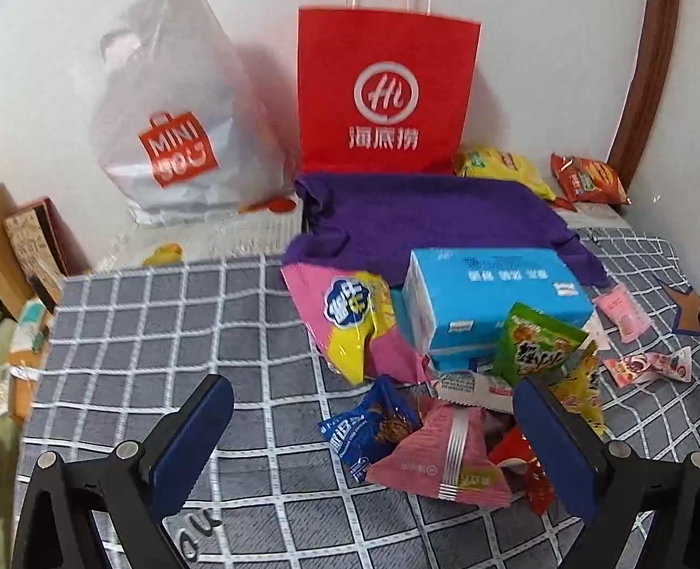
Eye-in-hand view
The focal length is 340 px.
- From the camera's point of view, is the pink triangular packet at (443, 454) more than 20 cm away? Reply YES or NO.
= NO
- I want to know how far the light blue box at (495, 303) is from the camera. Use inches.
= 9.3
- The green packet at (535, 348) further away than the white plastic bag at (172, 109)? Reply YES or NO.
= NO
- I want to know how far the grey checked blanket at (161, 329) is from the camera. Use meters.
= 0.281
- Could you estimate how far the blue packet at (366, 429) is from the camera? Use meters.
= 0.202
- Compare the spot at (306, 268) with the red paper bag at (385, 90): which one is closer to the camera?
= spot at (306, 268)
